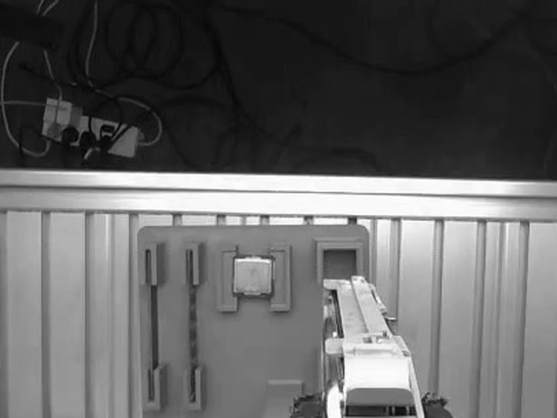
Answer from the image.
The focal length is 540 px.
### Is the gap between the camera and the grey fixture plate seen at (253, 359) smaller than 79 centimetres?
yep

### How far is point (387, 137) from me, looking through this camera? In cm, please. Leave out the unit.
125.5

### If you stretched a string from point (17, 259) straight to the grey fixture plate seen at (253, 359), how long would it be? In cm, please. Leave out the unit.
23.0

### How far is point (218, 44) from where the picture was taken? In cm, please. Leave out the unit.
128.1

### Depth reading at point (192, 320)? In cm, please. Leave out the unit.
48.1

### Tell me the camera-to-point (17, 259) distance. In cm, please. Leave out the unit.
50.8

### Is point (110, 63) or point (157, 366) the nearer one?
point (157, 366)

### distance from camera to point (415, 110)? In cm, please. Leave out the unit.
124.7

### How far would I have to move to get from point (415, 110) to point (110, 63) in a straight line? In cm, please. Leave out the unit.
71.9

